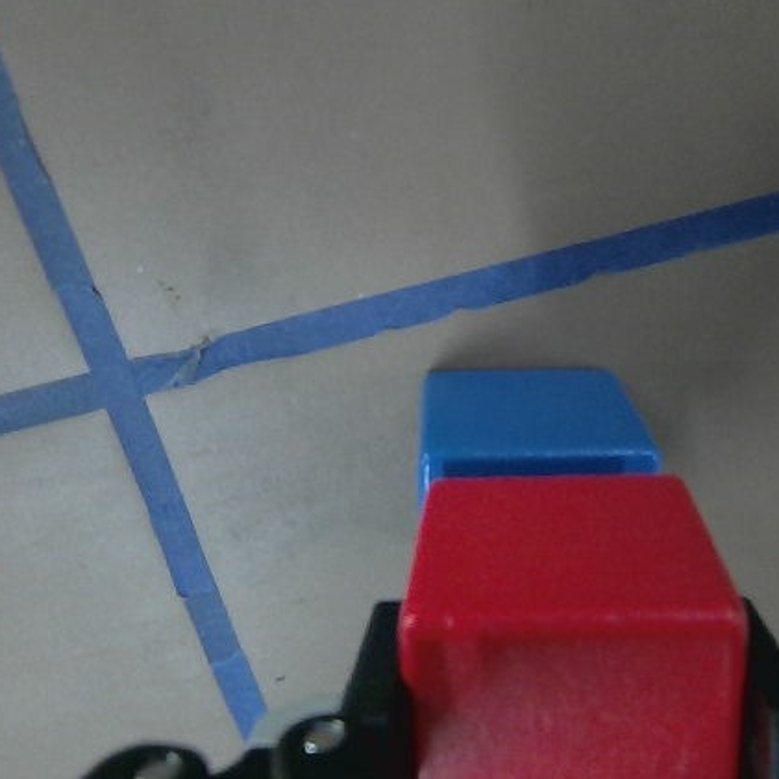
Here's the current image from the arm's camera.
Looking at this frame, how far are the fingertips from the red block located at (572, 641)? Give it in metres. 0.039 m
